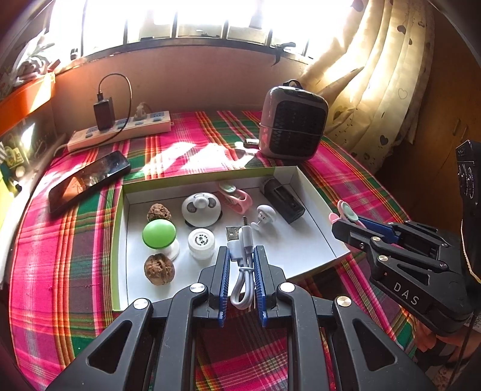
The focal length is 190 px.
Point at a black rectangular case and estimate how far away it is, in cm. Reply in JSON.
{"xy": [284, 201], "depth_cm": 22.7}
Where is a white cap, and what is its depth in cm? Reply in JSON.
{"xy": [201, 240], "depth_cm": 17.5}
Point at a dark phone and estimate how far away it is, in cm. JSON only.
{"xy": [87, 180], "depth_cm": 21.5}
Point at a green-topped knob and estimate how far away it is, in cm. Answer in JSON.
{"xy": [159, 234], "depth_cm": 15.7}
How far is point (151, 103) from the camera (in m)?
0.426
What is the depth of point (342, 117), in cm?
52.8
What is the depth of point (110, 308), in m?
0.125
